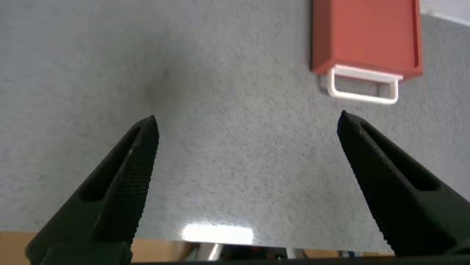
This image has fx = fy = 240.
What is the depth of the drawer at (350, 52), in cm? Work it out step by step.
Real size ~ 20.8 cm
Edges: (311, 52), (421, 52)
Size in pixels = 421 - 311 = 110 px
Depth = focal length * real size / size in pixels = 240 * 20.8 / 110 = 45.4 cm
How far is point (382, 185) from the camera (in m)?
0.08
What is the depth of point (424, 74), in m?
0.55
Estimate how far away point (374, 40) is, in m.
0.45
